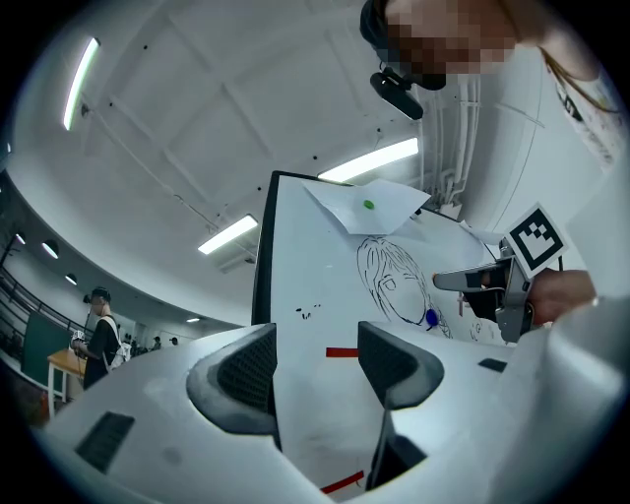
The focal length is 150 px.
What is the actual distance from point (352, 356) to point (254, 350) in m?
0.130

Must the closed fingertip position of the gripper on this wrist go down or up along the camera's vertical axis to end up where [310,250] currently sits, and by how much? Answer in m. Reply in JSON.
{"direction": "up", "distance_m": 0.054}

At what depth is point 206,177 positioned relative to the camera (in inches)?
81.75

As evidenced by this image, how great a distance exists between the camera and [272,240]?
225mm

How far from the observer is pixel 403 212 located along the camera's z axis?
386 mm

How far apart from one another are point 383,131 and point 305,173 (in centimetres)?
144.6

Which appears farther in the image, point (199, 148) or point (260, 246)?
point (199, 148)

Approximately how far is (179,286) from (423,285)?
4612mm

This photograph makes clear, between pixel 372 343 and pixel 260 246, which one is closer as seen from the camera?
pixel 372 343

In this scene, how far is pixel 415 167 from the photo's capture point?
7.434 ft

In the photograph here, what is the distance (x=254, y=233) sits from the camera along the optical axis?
3.198 meters

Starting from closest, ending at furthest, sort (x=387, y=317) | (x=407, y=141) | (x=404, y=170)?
1. (x=387, y=317)
2. (x=407, y=141)
3. (x=404, y=170)

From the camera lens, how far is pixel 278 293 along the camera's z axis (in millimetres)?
175

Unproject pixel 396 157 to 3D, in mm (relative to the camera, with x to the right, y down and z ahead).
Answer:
(897, -1071, 1408)

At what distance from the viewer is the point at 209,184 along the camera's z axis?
7.152 feet

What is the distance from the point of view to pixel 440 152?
1682 mm

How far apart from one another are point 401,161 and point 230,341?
3.067 meters

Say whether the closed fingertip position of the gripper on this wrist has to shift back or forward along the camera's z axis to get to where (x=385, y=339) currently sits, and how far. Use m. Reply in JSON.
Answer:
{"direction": "back", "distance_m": 0.044}

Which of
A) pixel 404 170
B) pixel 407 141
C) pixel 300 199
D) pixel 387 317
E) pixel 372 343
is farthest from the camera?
pixel 404 170

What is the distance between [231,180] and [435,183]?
3.628 m

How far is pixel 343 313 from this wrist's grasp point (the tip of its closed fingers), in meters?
0.078

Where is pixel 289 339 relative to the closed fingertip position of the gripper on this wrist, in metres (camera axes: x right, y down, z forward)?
(-0.037, 0.042, 0.035)

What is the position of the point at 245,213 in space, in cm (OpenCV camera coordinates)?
(-144.5, -77.1, 278.9)

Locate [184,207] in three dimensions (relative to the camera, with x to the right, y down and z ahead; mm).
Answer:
(-2631, -875, 2315)

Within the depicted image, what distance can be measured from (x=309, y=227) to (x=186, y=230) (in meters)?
3.915

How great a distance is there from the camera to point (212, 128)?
1.519m

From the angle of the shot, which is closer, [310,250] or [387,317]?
[387,317]
